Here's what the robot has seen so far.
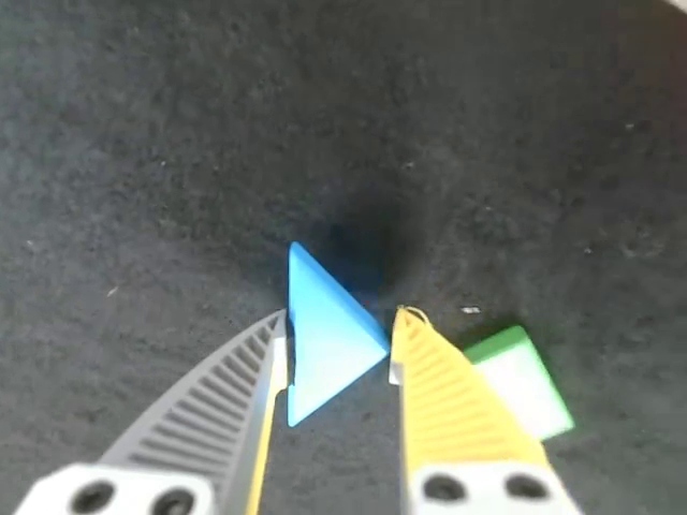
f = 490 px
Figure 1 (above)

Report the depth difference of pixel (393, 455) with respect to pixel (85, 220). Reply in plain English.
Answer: Pixel (393, 455) is farther from the camera than pixel (85, 220) by 0.034 meters.
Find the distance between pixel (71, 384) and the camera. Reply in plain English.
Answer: The camera is separated from pixel (71, 384) by 0.138 meters.
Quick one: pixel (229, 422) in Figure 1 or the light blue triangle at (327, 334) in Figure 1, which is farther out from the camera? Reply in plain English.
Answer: In terms of distance to the camera, between the light blue triangle at (327, 334) in Figure 1 and pixel (229, 422) in Figure 1 the larger belongs to the light blue triangle at (327, 334) in Figure 1.
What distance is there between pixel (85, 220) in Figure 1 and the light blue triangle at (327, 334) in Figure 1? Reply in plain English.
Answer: Measured point to point, pixel (85, 220) in Figure 1 and the light blue triangle at (327, 334) in Figure 1 are 0.064 meters apart.
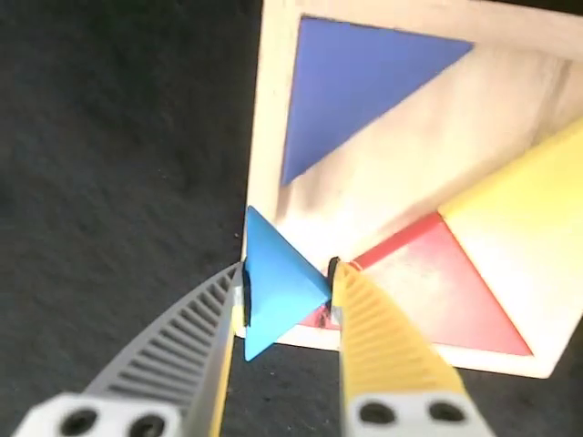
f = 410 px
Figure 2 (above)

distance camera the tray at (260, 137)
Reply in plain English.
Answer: The distance between the lens and the tray at (260, 137) is 0.124 meters.
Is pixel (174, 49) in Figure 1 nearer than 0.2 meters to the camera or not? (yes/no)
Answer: Yes
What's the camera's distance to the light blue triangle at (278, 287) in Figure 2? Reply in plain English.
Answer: From the lens, the light blue triangle at (278, 287) in Figure 2 is about 0.116 meters away.
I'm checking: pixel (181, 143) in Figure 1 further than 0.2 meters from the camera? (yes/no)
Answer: No
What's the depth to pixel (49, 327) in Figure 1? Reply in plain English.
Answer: Pixel (49, 327) in Figure 1 appears at a camera distance of 0.130 meters.
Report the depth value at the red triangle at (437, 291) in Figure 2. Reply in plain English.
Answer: Seen from the camera, the red triangle at (437, 291) in Figure 2 lies at a depth of 0.145 meters.
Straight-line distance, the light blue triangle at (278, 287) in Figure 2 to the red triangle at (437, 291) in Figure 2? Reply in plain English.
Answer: The Euclidean distance from the light blue triangle at (278, 287) in Figure 2 to the red triangle at (437, 291) in Figure 2 measures 0.063 meters.
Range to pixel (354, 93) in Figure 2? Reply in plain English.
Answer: From where the picture was taken, pixel (354, 93) in Figure 2 is about 0.118 meters away.
